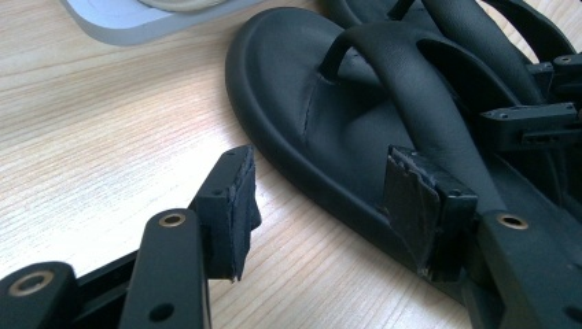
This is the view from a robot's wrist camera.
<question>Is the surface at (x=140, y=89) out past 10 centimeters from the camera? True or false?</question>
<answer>true</answer>
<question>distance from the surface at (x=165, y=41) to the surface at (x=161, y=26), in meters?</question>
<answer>roughly 0.008 meters</answer>
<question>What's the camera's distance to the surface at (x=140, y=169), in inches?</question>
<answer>roughly 5.6 inches</answer>
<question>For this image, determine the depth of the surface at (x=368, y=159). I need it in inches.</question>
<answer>roughly 6.6 inches</answer>
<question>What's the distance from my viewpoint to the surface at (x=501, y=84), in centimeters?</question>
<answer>roughly 16.1 centimeters</answer>
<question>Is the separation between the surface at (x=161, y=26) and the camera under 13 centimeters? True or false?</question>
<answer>false</answer>
